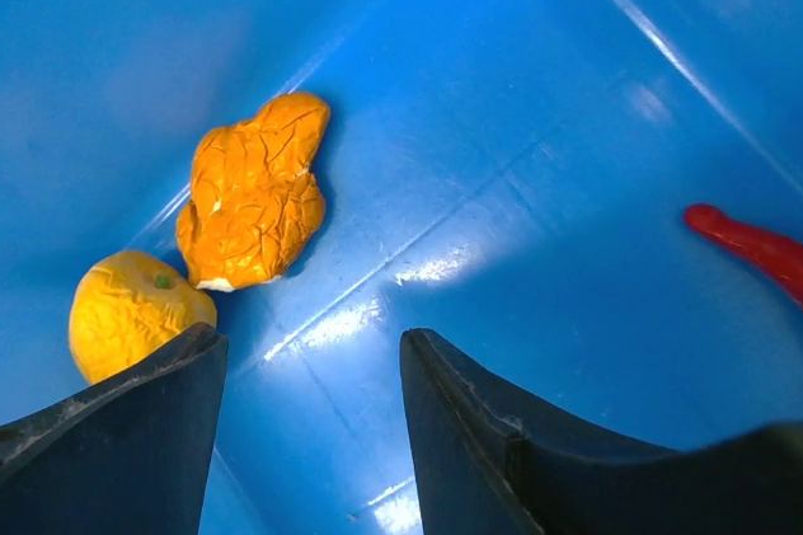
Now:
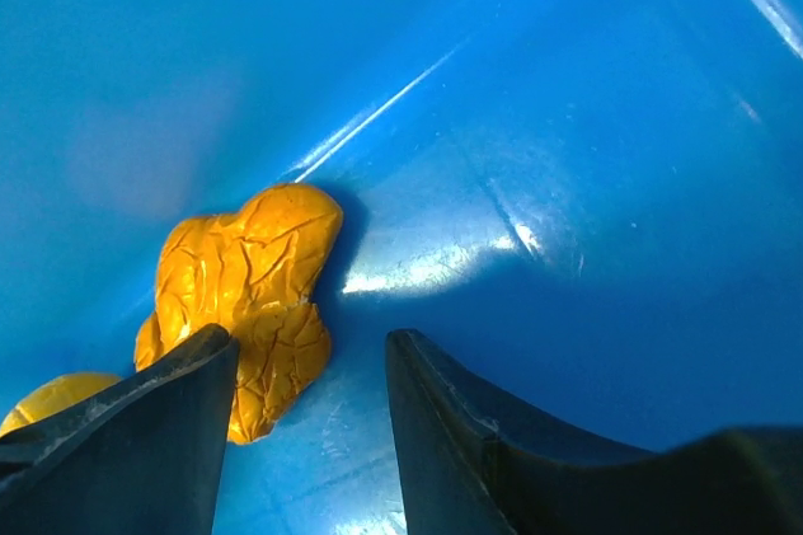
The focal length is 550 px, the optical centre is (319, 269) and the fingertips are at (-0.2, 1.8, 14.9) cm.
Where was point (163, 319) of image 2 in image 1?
[198, 201]
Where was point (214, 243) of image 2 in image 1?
[238, 138]
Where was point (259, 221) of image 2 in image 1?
[272, 117]
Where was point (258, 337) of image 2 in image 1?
[274, 198]
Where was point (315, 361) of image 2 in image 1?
[316, 213]
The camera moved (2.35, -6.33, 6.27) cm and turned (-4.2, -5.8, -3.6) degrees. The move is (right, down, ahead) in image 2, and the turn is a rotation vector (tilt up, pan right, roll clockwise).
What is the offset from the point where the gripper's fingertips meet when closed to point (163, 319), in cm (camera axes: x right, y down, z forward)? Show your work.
Match in image 1: (198, 201)
Lens distortion: small
Corrected for the turn = (198, 201) rotated by (4.2, 5.8, 3.6) degrees = (260, 155)
Shift in y = 155 - 319 = -164 px
Pixels from centre = 155 - 269 = -114 px
Depth = (focal length * move down - pixels from centre * move ahead) / shift = (550 * (-6.33) - (-114) * 6.27) / (-164) = (-3481.5 - (-714.78)) / (-164) = -2766.72 / (-164) = 16.9 cm
Right of the camera = (x - centre x) * depth / focal length = (163 - 319) * 16.9 / 550 = -4.8 cm
Down from the camera = (y - centre y) * depth / focal length = (319 - 269) * 16.9 / 550 = 1.5 cm
Offset = (right, down, depth) - fingertips = (-4.8, 1.5, 16.9) - (-0.2, 1.8, 14.9) = (-4.6, -0.3, 2.0) cm
Would the fingertips close on that exact spot? maybe
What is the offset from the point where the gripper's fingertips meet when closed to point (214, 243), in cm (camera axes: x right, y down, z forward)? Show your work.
Match in image 1: (238, 138)
Lens distortion: small
Corrected for the turn = (238, 138) rotated by (4.2, 5.8, 3.6) degrees = (303, 93)
Shift in y = 93 - 243 = -150 px
Pixels from centre = 93 - 269 = -176 px
Depth = (focal length * move down - pixels from centre * move ahead) / shift = (550 * (-6.33) - (-176) * 6.27) / (-150) = (-3481.5 - (-1103.52)) / (-150) = -2377.98 / (-150) = 15.9 cm
Right of the camera = (x - centre x) * depth / focal length = (214 - 319) * 15.9 / 550 = -3.0 cm
Down from the camera = (y - centre y) * depth / focal length = (243 - 269) * 15.9 / 550 = -0.8 cm
Offset = (right, down, depth) - fingertips = (-3.0, -0.8, 15.9) - (-0.2, 1.8, 14.9) = (-2.8, -2.6, 1.0) cm
Would the fingertips close on that exact spot? no
